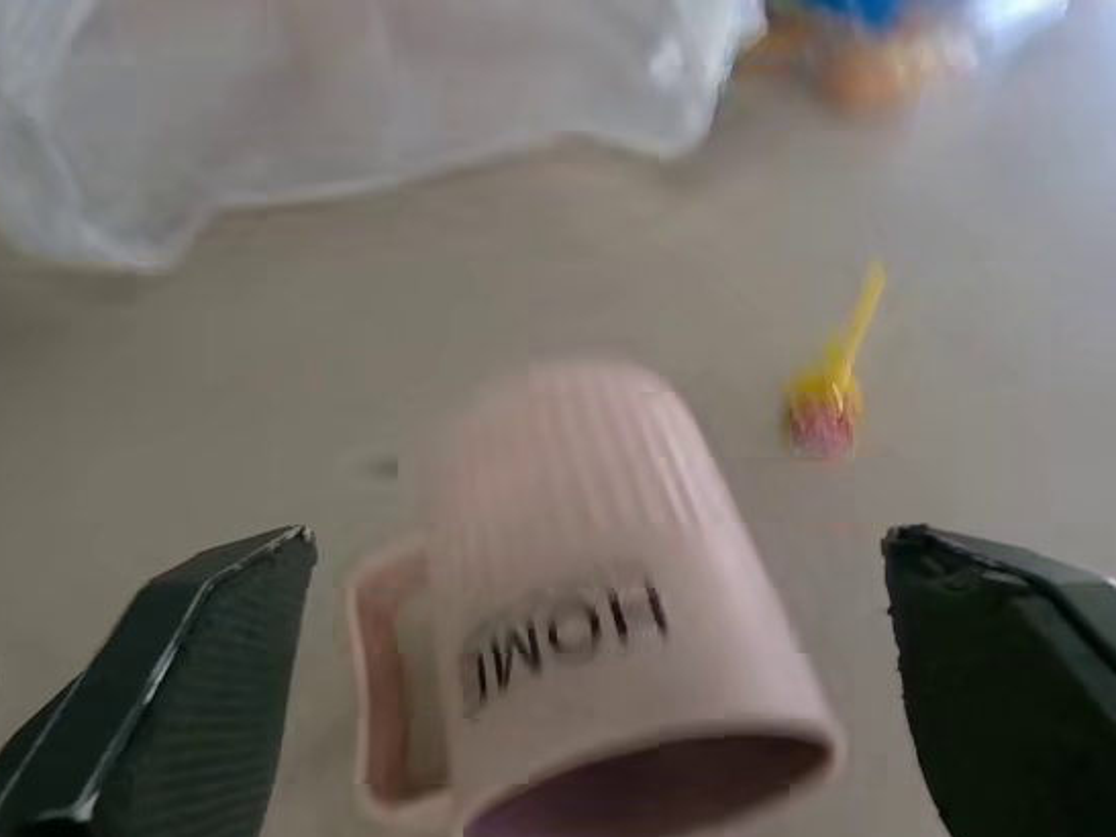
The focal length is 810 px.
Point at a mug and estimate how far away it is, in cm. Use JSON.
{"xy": [635, 709], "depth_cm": 14.1}
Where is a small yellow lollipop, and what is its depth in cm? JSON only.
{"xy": [825, 403], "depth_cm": 26.0}
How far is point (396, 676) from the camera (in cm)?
21.0
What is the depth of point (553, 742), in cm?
14.3
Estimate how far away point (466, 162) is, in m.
0.360
